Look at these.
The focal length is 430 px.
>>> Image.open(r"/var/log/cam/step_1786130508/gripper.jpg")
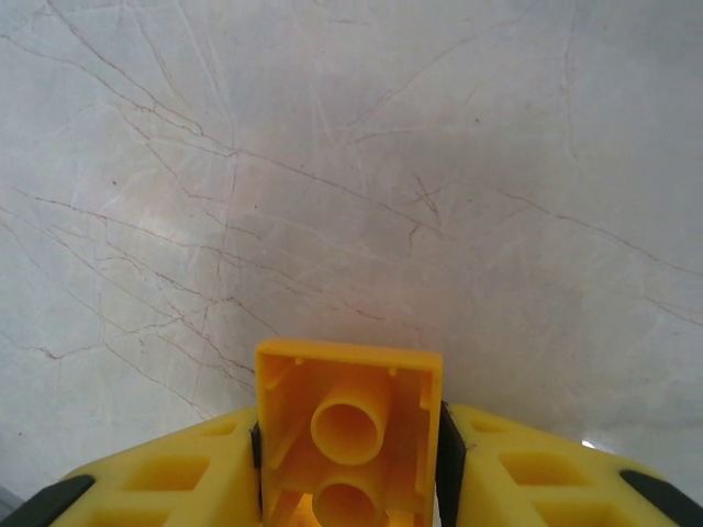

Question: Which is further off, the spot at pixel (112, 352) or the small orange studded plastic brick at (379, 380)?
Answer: The spot at pixel (112, 352)

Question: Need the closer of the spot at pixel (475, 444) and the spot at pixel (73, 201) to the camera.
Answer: The spot at pixel (475, 444)

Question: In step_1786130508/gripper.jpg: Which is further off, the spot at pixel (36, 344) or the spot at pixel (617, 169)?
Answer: The spot at pixel (36, 344)

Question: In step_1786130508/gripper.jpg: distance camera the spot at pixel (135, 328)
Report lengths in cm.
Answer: 11cm

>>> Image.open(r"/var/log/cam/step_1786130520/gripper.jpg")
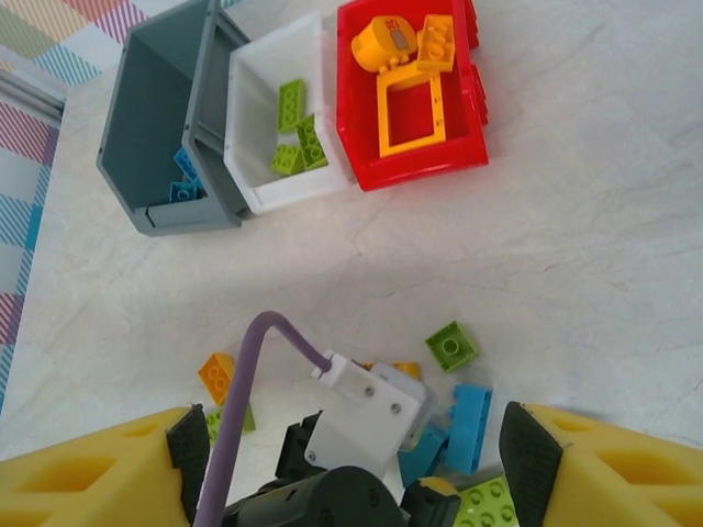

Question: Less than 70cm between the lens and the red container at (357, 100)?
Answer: Yes

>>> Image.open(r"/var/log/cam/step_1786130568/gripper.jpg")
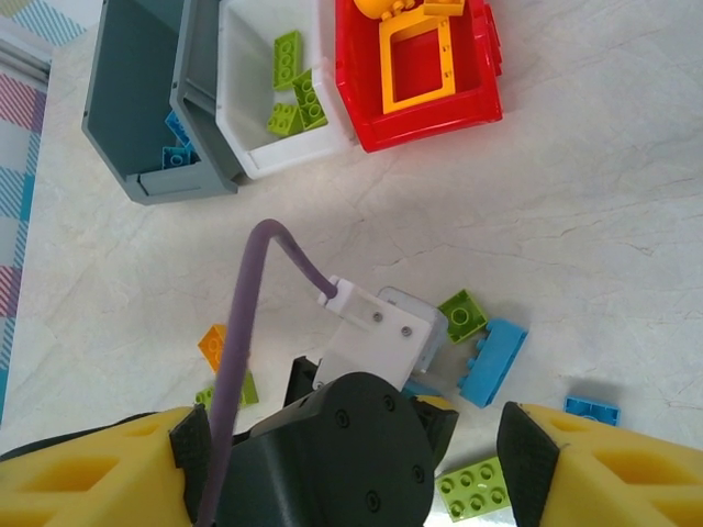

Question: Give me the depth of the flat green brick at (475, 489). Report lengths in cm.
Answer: 31cm

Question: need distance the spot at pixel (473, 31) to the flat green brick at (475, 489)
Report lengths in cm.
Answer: 33cm

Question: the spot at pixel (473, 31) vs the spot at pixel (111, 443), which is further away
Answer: The spot at pixel (473, 31)

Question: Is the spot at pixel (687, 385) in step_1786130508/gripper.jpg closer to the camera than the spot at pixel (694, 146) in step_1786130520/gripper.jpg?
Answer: Yes

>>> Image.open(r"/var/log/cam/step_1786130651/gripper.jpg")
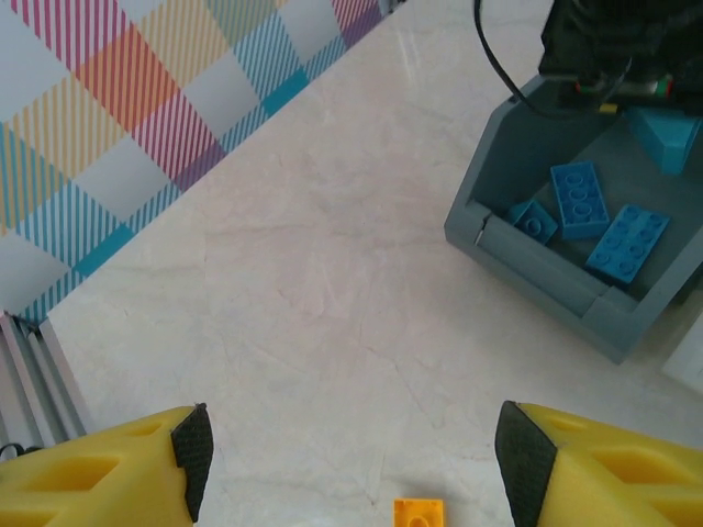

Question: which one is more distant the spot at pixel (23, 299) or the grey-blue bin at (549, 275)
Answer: The spot at pixel (23, 299)

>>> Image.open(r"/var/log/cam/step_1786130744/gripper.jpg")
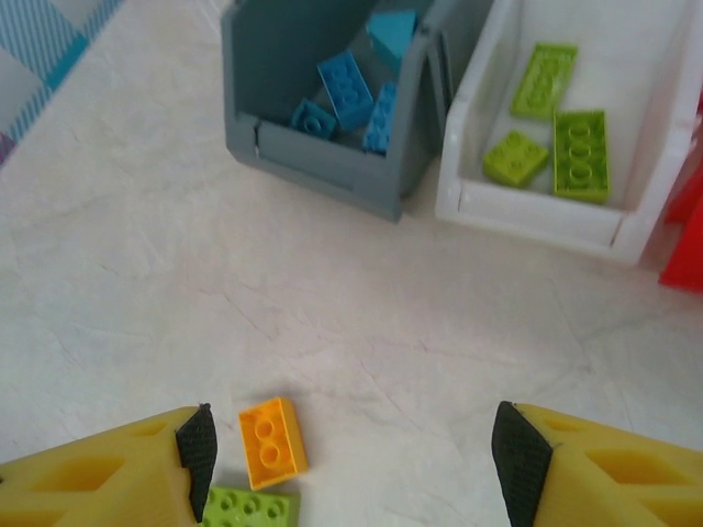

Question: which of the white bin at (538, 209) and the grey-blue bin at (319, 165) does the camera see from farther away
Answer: The grey-blue bin

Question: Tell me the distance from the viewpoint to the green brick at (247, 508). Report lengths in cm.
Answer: 26cm

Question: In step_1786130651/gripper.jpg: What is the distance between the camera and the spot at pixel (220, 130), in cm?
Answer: 62cm

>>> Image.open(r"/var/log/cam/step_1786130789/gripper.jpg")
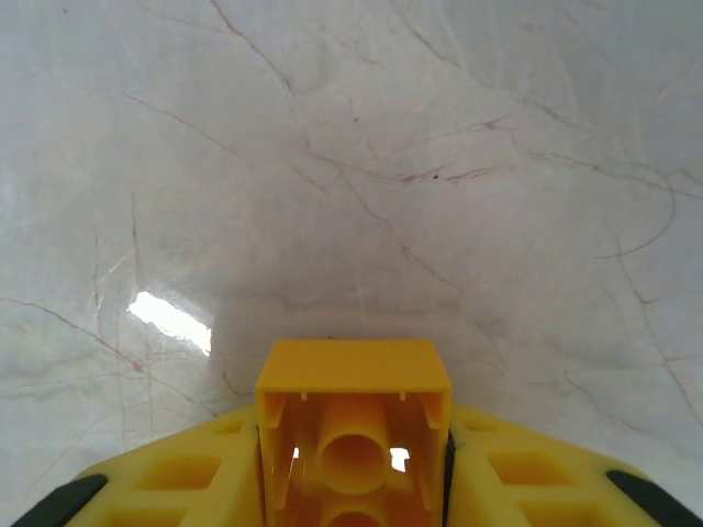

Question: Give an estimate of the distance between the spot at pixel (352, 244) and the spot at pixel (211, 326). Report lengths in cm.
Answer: 3cm

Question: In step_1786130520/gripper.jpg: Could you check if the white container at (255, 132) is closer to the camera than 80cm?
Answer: Yes

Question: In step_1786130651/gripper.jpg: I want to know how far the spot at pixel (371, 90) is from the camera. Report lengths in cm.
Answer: 54cm

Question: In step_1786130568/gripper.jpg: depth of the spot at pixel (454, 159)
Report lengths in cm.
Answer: 38cm

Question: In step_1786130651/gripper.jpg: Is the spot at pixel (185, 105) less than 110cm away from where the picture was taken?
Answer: Yes

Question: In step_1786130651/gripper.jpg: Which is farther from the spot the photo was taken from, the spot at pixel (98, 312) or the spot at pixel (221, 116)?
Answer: The spot at pixel (221, 116)

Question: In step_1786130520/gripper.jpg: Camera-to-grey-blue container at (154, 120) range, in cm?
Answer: 55cm

